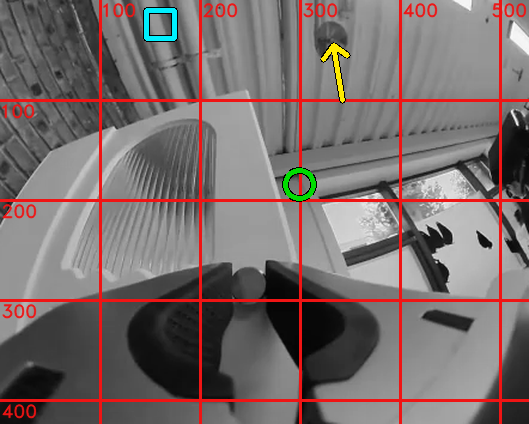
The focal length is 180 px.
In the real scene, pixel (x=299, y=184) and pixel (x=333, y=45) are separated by 121cm, point to point.
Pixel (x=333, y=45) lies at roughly 66cm from the camera.
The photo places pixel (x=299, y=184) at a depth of 174cm.
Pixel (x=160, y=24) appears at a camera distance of 46cm.
